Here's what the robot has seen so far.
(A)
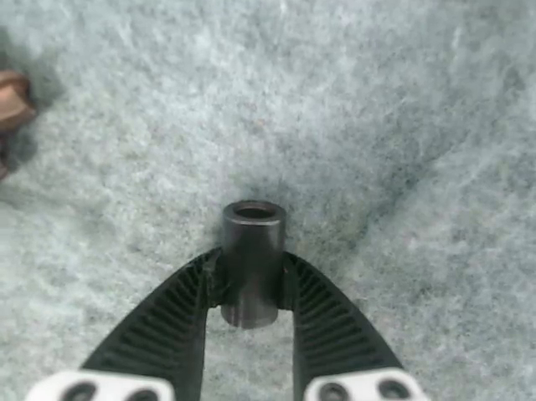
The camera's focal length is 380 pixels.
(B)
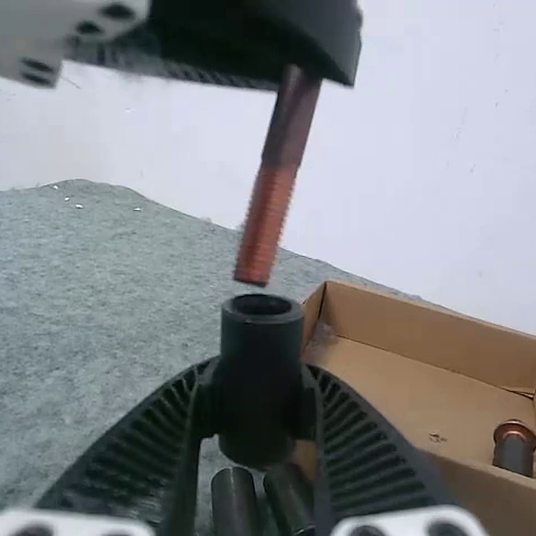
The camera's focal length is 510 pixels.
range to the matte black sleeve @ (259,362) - 10.5 centimeters
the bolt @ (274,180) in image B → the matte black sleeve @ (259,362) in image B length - 3.9 centimeters
